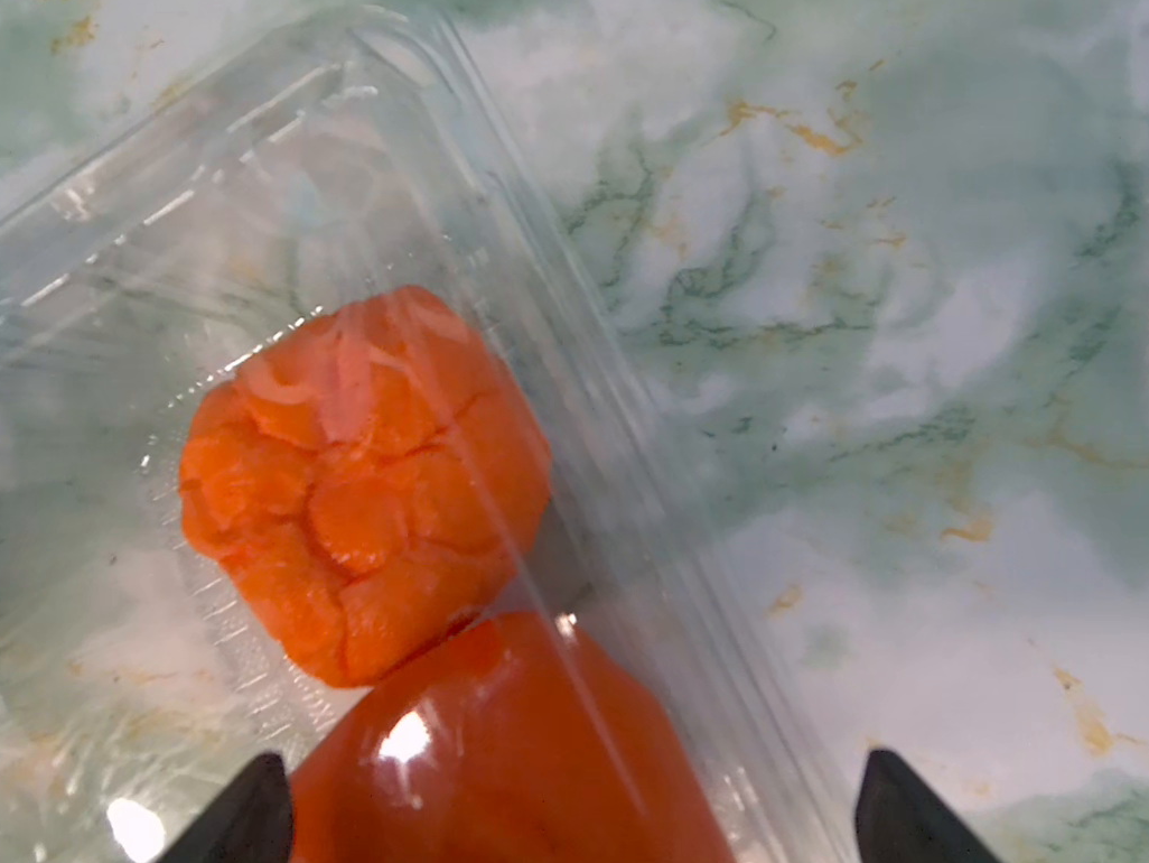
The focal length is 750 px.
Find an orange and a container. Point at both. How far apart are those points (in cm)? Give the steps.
Orange: at (366, 457), depth ≈ 12.9 cm
Container: at (53, 677), depth ≈ 18.2 cm
Offset across the image ≈ 10.6 cm
Depth offset = 18.2 - 12.9 = 5.3 cm
Total distance = √(offset across the image² + depth offset²) = √(10.6² + 5.3²) = 11.9 cm
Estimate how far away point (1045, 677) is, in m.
0.151
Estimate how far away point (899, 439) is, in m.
0.157
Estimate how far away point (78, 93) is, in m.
0.189
